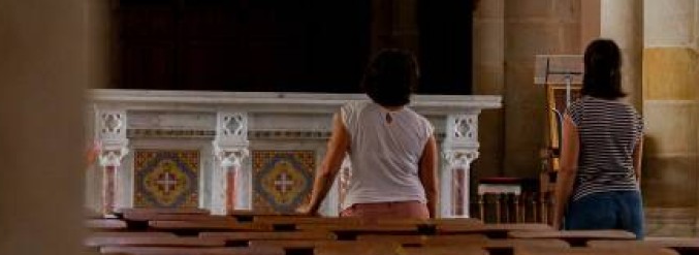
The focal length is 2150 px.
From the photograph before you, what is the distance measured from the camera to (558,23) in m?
18.7

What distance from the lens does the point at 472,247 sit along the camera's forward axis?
5.57 metres

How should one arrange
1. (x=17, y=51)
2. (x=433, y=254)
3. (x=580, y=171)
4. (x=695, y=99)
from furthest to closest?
(x=695, y=99)
(x=580, y=171)
(x=433, y=254)
(x=17, y=51)

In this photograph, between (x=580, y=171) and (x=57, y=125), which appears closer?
(x=57, y=125)

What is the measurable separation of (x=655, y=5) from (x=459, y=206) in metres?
1.76

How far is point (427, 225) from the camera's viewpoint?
6.85m

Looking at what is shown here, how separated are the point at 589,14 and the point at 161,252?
570 inches

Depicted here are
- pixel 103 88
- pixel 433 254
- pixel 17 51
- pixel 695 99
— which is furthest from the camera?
pixel 103 88

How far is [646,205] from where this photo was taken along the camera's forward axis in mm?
12224

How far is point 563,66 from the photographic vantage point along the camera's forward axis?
51.0 feet

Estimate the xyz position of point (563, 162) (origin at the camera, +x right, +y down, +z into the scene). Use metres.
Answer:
(0.78, 0.13, 7.81)

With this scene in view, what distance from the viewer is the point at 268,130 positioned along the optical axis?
12.8m

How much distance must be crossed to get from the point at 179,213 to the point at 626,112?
1.67 meters

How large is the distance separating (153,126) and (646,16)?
2908mm

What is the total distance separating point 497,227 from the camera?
271 inches

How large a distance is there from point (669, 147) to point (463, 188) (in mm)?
1425

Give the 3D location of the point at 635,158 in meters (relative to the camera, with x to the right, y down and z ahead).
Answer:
(1.06, 0.12, 7.95)

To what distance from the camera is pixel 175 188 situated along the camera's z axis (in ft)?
41.8

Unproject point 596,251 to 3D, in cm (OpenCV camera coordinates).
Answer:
(61, 31, 531)

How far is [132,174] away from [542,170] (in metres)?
5.25

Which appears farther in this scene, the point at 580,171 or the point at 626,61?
the point at 626,61

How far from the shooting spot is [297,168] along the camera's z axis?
42.4 ft
